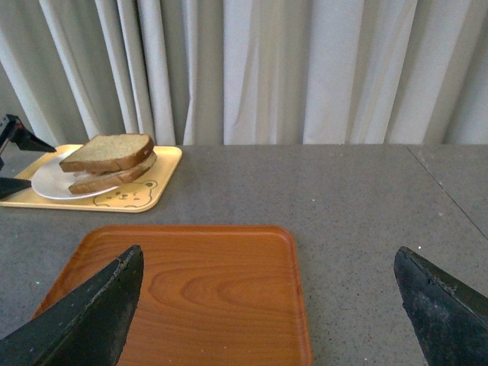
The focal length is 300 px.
fingertip distance (the wooden tray seen at x=191, y=283)	12.0 inches
